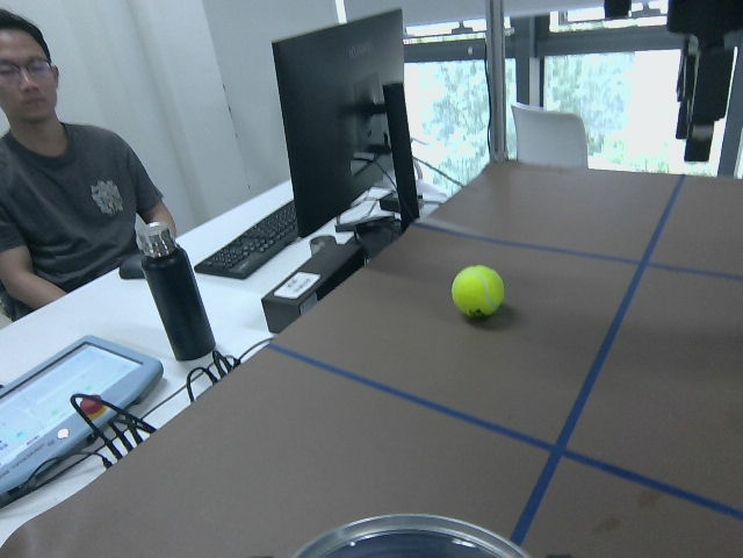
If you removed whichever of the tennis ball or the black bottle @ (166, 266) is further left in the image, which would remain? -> The tennis ball
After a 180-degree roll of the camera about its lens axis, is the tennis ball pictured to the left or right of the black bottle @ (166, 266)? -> Left
